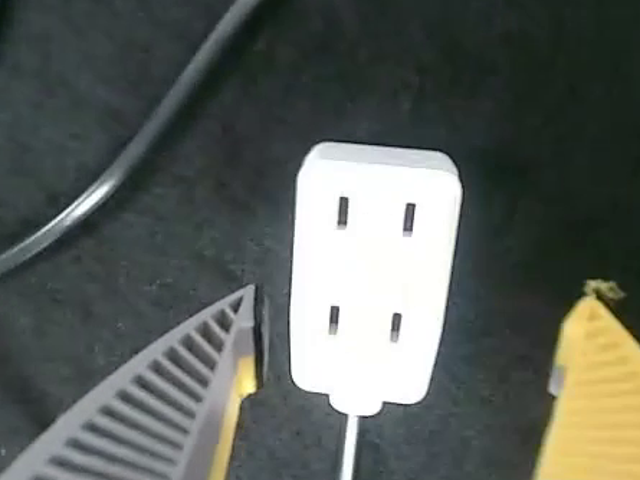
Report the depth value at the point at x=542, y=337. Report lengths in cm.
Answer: ~14.8 centimetres
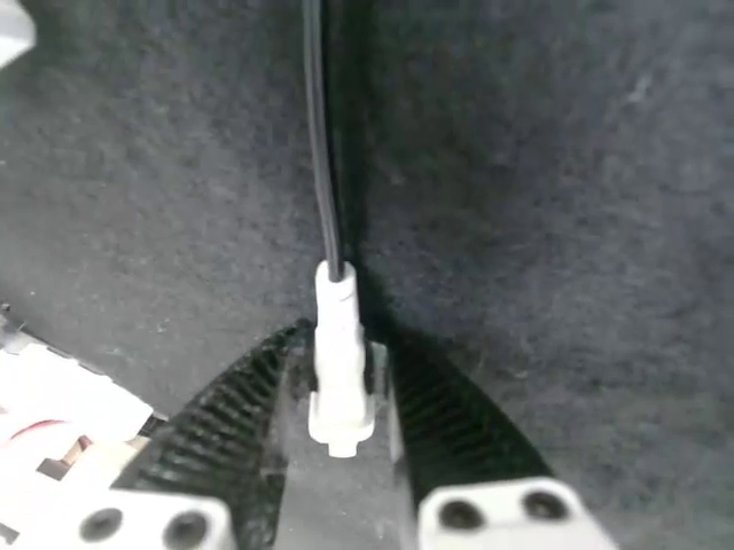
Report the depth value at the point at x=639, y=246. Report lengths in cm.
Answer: ~7.1 centimetres
